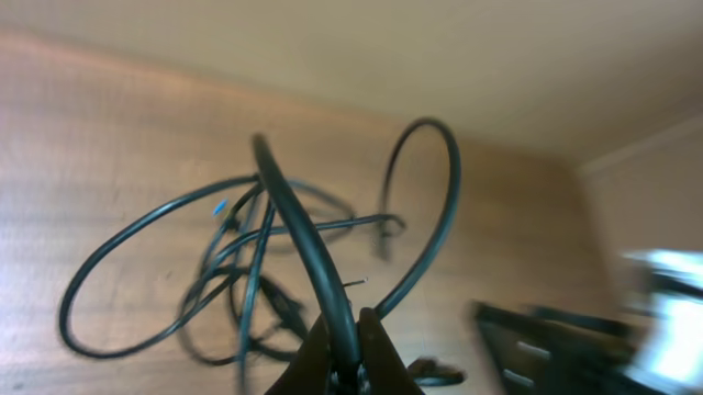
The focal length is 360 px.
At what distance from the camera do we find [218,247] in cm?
44.5

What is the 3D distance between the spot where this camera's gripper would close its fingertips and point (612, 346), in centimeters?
17.7

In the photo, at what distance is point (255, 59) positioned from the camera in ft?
1.674

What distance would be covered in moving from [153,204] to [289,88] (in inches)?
10.67

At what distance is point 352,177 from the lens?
0.568 m

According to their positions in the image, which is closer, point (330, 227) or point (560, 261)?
point (330, 227)

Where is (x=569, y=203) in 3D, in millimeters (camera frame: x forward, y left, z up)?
(790, -485, -11)

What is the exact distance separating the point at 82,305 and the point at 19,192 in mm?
142

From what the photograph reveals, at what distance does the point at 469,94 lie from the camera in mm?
616

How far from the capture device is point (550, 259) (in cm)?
70.1

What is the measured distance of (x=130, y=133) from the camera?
1.472ft

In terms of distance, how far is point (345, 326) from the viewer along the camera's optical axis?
0.072 meters

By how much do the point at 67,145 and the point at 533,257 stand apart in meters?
0.755

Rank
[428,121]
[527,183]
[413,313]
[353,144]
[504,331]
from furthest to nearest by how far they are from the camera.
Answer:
[527,183], [428,121], [353,144], [413,313], [504,331]

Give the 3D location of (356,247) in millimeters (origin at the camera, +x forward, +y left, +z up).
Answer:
(529, -6, -73)

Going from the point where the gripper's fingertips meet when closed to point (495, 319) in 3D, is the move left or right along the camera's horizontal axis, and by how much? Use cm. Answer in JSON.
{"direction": "right", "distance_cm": 10.0}

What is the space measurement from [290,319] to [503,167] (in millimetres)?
531

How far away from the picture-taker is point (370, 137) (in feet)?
2.011

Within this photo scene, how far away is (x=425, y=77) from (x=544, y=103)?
0.251 meters

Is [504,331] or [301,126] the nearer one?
[504,331]

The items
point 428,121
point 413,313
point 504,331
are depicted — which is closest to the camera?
point 504,331

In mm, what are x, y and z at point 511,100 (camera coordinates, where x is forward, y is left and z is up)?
(637, -285, 176)

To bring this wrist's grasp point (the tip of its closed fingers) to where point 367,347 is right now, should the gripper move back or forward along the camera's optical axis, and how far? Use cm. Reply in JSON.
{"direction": "back", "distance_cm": 2.6}

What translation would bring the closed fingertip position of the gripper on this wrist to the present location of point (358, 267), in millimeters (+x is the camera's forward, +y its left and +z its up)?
(423, -10, -66)

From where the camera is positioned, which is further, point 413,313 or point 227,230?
point 413,313

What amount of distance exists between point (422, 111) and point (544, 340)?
510mm

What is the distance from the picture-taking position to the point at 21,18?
0.424m
